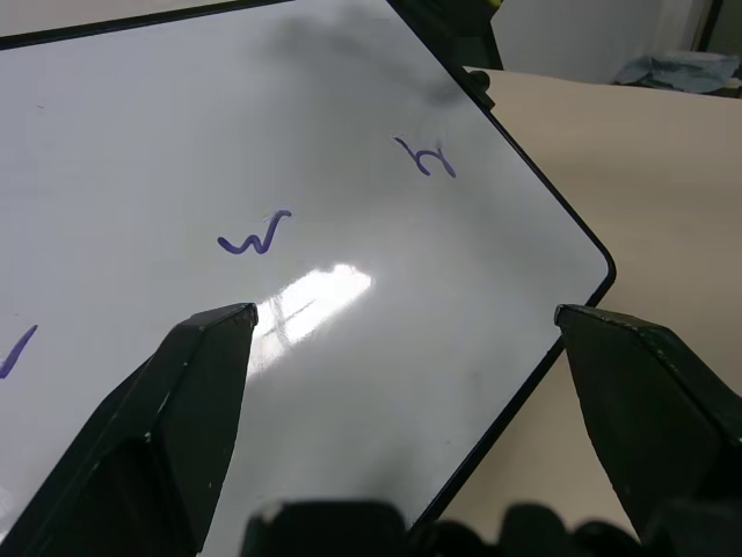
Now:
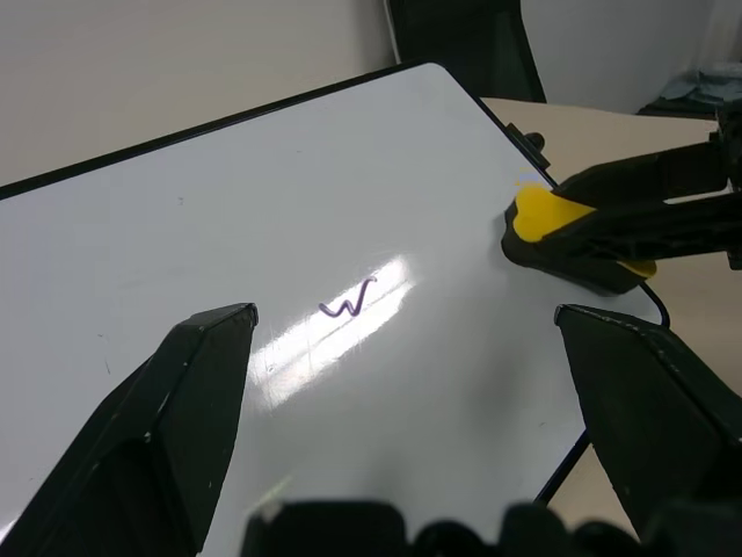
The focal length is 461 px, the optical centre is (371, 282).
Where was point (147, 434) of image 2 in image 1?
on the gripper
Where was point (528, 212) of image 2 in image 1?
moved
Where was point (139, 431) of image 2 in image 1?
on the gripper
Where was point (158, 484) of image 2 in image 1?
on the gripper
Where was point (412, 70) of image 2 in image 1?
out of view
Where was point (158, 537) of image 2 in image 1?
on the gripper
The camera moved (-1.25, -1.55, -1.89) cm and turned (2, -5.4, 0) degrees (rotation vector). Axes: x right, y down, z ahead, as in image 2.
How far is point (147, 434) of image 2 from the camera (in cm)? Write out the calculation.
Match in image 1: it moves with the camera, so can't triangulate
Depth ≈ 5.8 cm
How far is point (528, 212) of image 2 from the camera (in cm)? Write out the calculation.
Match in image 1: it moved, so can't triangulate
Depth ≈ 21.1 cm
